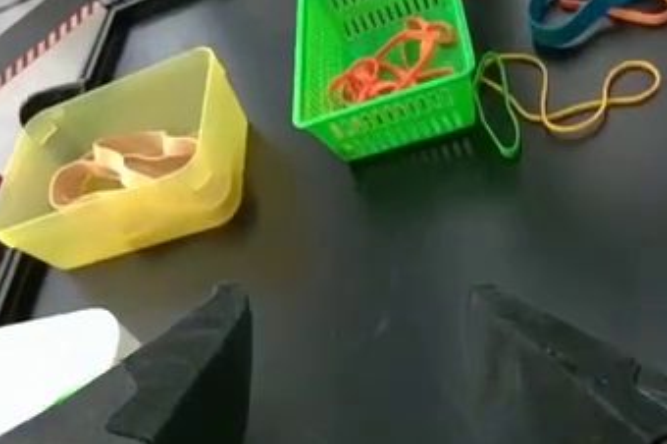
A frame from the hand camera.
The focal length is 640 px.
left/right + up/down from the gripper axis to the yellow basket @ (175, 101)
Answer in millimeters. left by 112; down by 44
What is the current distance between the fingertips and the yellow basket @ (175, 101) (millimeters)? 421
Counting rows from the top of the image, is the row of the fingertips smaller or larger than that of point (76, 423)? Smaller
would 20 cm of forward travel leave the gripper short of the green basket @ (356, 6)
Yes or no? Yes
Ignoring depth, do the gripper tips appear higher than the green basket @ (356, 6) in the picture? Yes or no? No
